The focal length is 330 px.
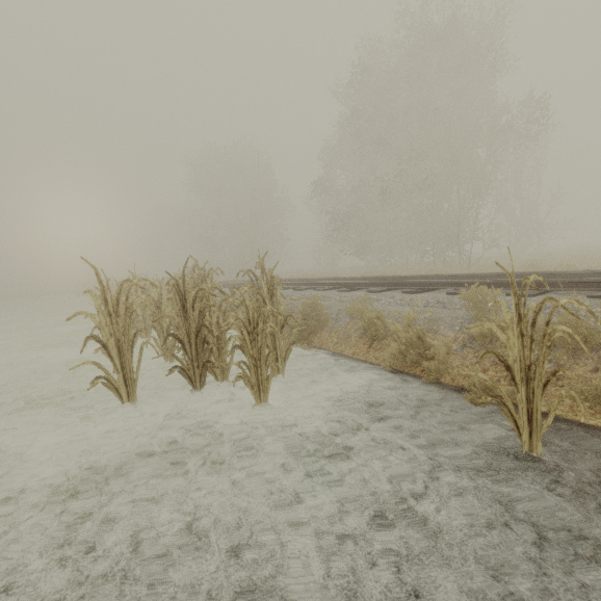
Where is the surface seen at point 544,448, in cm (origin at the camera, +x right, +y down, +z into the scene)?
(191, 116, 266)

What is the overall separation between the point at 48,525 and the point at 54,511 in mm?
172

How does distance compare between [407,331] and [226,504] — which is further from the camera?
[407,331]

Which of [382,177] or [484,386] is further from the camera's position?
[382,177]

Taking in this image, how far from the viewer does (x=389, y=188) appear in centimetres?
1984

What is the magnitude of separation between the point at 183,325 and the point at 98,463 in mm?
1783

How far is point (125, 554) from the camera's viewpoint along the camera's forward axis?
2042 mm

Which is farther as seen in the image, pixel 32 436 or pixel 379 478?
pixel 32 436

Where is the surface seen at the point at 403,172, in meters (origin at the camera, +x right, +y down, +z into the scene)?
(6.13, -7.63, 20.19)

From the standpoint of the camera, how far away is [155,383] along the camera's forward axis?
540cm

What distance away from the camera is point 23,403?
4.94 m

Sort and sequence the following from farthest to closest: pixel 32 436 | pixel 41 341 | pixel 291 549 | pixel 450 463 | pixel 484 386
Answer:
pixel 41 341 → pixel 32 436 → pixel 484 386 → pixel 450 463 → pixel 291 549

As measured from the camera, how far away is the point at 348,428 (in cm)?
331

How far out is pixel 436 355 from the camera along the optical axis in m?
4.40

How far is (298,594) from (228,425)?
82.3 inches

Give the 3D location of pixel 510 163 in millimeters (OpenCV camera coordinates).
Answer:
(14736, -9624, 24193)

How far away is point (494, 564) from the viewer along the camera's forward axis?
5.87ft

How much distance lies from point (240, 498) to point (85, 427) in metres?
2.61

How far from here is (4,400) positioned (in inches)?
201

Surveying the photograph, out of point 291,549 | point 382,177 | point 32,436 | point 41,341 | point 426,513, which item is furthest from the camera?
point 382,177

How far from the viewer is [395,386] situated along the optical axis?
417 centimetres
